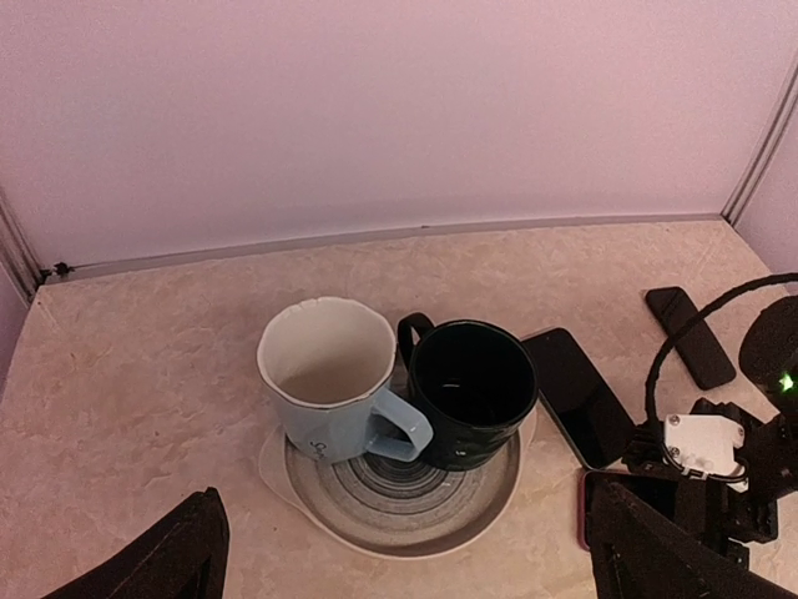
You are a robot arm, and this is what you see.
Of the light blue mug at (328, 348) or the black mug at (471, 377), which would a right-moving sweep hit last?
The black mug

To give the light blue mug at (328, 348) more sideways clearance from the black mug at (471, 377), which way should the light blue mug at (328, 348) be slid in the image, right or left?
Left

